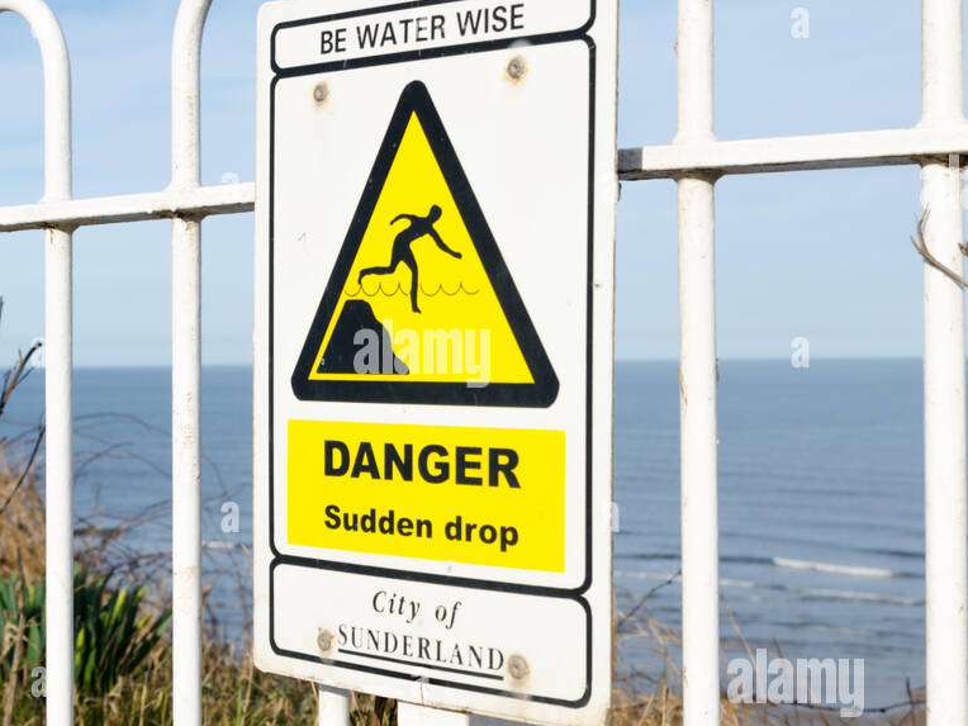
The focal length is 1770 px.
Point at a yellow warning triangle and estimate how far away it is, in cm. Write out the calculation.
Pixel: (421, 286)
Edges: (406, 89), (431, 399)
Span in the image = sqrt((431 - 406)^2 + (399 - 89)^2) = 311 px
Physical span ≈ 17.7 cm
Depth = focal length * physical span / span in the image = 1770 * 17.7 / 311 = 100.7 cm
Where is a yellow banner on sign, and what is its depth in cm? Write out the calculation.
Pixel: (427, 490)
Edges: (290, 480), (565, 502)
Span in the image = sqrt((565 - 290)^2 + (502 - 480)^2) = 276 px
Physical span ≈ 15.6 cm
Depth = focal length * physical span / span in the image = 1770 * 15.6 / 276 = 100.0 cm
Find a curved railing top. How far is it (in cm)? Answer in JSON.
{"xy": [198, 19], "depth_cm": 115.9}
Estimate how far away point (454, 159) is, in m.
0.992
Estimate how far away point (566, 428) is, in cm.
95.2
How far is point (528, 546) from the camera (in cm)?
96.6
